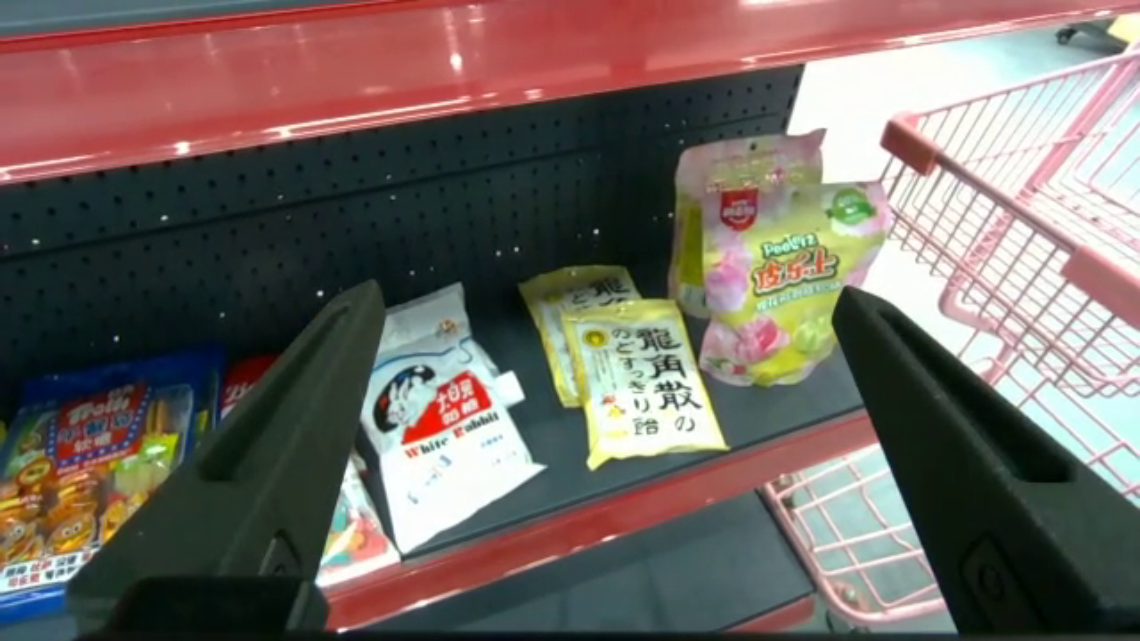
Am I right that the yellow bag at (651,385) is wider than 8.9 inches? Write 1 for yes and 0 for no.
0
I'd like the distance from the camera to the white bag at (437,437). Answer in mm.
Seen from the camera, the white bag at (437,437) lies at a depth of 518 millimetres.
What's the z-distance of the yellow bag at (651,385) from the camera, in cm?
Looking through the camera, the yellow bag at (651,385) is about 57.3 centimetres away.
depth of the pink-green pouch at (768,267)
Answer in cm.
The pink-green pouch at (768,267) is at a depth of 52.9 centimetres.
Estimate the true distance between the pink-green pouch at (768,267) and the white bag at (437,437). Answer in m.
The pink-green pouch at (768,267) and the white bag at (437,437) sit about 0.333 metres from each other.
